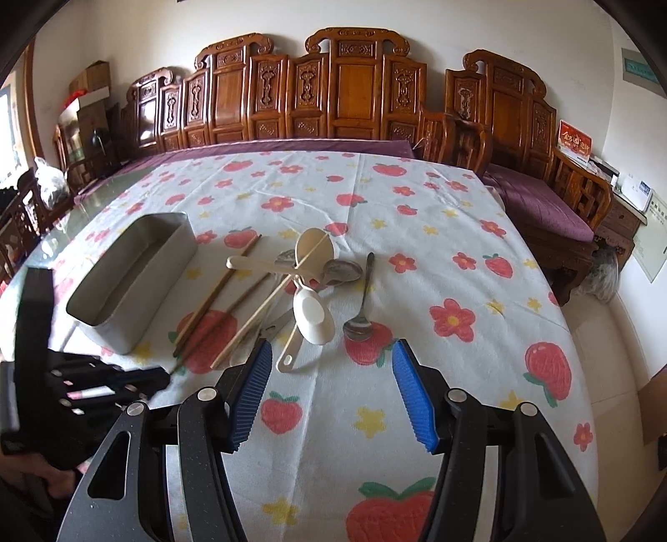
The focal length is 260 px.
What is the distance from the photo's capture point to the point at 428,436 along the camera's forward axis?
6.8 cm

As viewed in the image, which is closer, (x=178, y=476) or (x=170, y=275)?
(x=178, y=476)

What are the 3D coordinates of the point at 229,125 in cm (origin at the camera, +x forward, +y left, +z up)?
(117.2, 58.1, 87.8)

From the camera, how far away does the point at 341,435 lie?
176 mm

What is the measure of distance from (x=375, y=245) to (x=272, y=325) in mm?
175

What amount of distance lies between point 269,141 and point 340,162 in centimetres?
78.6

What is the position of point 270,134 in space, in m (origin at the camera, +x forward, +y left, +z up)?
(1.185, 0.327, 0.782)

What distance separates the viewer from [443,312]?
0.261 metres

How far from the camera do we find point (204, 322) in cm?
25.0

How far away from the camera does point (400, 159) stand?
1.983ft

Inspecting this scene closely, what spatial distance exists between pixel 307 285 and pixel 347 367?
0.096 meters

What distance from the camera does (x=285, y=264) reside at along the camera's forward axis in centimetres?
29.4

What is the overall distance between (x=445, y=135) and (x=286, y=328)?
0.700 metres

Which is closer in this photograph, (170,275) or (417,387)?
(417,387)

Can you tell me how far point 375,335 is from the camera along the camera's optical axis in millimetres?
242

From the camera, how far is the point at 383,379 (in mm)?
210

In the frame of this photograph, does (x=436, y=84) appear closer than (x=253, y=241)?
No

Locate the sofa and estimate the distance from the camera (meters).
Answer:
[354,104], 1.043 meters
